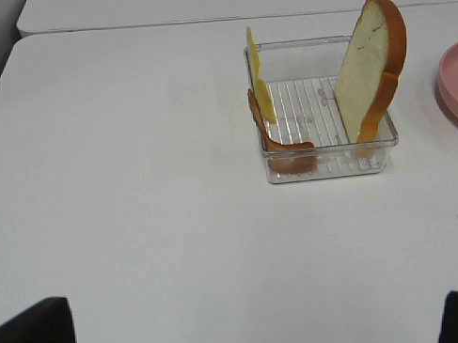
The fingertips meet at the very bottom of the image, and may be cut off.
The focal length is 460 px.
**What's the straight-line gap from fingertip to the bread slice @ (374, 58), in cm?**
Approximately 38.6 centimeters.

